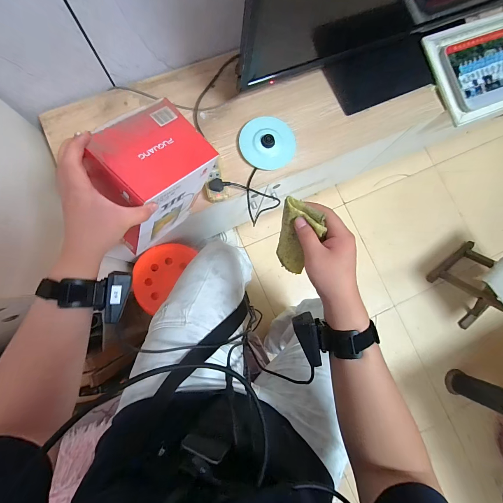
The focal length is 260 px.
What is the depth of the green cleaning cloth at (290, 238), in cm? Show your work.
Opposite edges: (305, 203), (294, 274)
Actual size ~ 10.0 cm
Size in pixels = sqrt((305 - 294)**2 + (274 - 203)**2) = 72 px
Distance from the camera = focal length * actual size / size in pixels = 260 * 10.0 / 72 = 36.1 cm
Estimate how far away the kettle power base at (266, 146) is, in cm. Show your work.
Opposite edges: (237, 143), (296, 143)
Actual size ~ 16.6 cm
Size in pixels = 296 - 237 = 59 px
Distance from the camera = focal length * actual size / size in pixels = 260 * 16.6 / 59 = 73.2 cm
